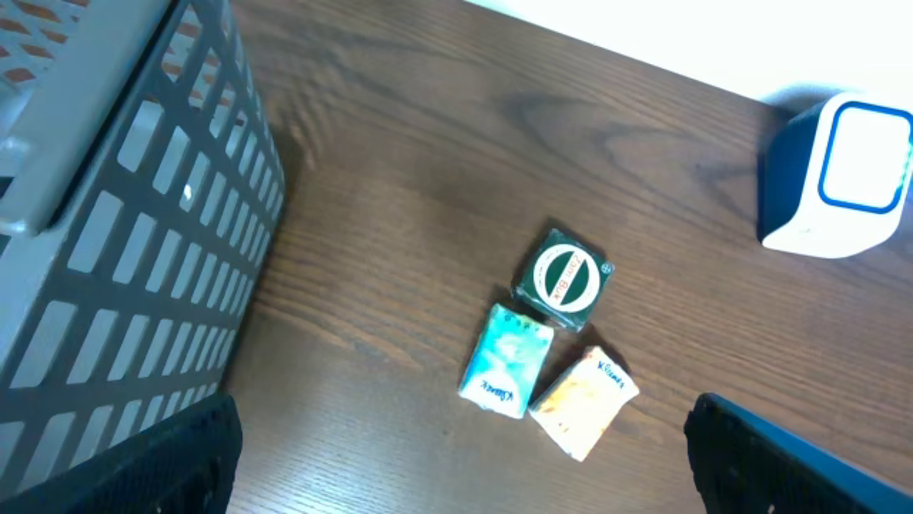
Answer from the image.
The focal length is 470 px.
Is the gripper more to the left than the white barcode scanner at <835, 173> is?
yes
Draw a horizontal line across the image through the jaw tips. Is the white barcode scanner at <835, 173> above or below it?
The white barcode scanner at <835, 173> appears above the jaw tips in the image.
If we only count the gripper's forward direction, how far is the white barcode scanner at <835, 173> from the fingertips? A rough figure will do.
That'd be 29 centimeters.
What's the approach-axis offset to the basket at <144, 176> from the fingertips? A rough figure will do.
9 centimeters forward.
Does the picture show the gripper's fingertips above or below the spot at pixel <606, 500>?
In the picture, the gripper's fingertips are above the spot at pixel <606, 500>.
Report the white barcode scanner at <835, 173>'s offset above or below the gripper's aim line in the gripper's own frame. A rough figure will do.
Shift 3 centimeters down.
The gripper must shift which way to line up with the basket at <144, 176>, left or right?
left
